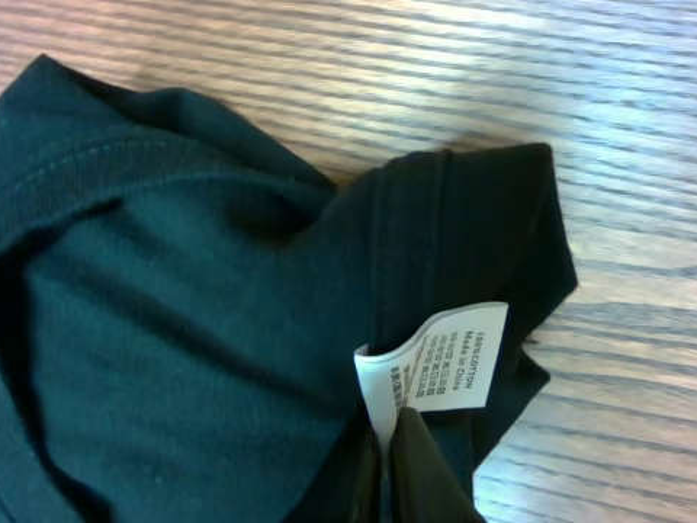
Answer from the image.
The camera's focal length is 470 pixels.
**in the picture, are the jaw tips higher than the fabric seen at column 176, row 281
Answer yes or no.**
No.

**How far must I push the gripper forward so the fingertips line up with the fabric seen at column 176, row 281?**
1.3 inches.

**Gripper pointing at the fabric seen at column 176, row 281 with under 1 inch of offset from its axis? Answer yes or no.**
No.

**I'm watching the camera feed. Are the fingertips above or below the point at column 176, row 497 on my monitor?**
Above.

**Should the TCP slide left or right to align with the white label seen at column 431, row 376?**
Right.

